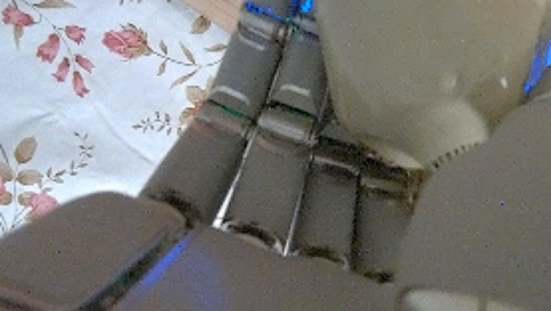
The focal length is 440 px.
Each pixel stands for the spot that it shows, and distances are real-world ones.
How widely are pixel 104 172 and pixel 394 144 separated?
42.8cm

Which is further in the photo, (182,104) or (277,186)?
(182,104)

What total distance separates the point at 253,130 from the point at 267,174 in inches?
0.46

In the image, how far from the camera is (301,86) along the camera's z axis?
0.376 ft

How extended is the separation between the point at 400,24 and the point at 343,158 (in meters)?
0.037

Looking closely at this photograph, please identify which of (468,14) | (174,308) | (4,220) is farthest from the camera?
(4,220)

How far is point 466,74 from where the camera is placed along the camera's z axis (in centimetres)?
8.9

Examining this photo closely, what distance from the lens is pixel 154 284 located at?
6.5 cm

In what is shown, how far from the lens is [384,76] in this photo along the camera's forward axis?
9.4 centimetres

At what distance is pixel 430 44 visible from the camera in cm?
9.0

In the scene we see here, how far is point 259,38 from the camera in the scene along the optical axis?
0.119 m

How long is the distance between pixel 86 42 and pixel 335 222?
16.94 inches

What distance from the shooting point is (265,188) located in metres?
0.106

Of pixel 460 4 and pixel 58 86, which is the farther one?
pixel 58 86

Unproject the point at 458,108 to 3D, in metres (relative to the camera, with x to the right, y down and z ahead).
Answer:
(0.040, -0.009, 0.091)

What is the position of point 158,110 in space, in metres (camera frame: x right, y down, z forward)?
(-0.122, -0.045, 0.492)

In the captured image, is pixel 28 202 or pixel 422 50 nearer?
pixel 422 50

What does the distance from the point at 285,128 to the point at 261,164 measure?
11 mm

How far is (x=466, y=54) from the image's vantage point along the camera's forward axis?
0.089 m

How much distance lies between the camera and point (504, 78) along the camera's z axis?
88mm

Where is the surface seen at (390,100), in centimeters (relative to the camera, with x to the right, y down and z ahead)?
(2.6, -1.1, 9.5)

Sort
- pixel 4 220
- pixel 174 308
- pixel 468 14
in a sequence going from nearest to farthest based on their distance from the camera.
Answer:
pixel 174 308 < pixel 468 14 < pixel 4 220
